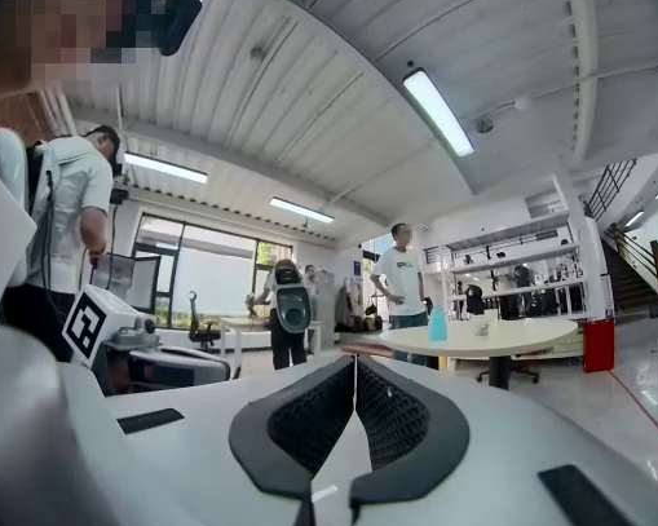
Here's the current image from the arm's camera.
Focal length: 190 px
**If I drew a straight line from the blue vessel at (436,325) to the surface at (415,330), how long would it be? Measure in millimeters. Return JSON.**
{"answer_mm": 422}

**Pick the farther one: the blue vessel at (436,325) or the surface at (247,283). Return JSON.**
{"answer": "surface at (247,283)"}

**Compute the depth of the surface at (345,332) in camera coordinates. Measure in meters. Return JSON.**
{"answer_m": 5.077}

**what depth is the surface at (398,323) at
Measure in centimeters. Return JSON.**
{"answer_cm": 186.7}

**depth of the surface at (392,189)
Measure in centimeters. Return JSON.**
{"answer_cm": 315.3}

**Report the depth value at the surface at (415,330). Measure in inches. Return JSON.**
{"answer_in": 43.1}

